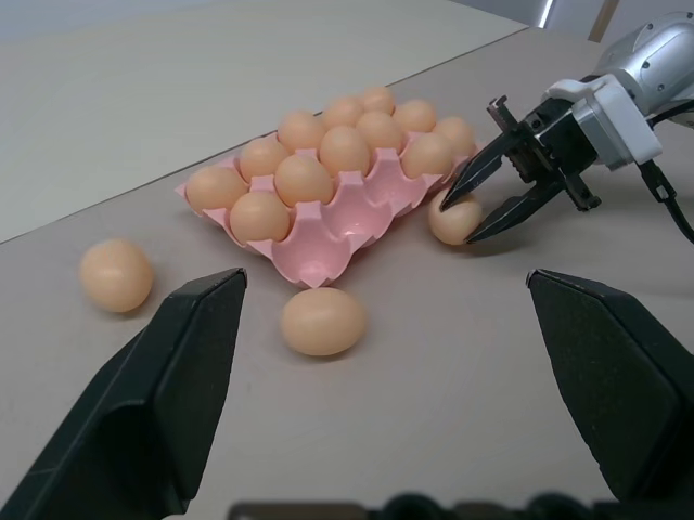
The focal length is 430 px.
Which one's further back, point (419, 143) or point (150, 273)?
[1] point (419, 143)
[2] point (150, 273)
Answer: 1
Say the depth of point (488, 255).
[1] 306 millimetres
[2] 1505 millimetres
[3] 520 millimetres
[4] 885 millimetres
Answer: 1
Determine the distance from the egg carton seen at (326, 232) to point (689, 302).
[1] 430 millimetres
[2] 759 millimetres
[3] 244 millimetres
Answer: 3
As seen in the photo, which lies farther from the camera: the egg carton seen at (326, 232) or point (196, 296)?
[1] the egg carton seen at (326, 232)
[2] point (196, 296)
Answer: 1
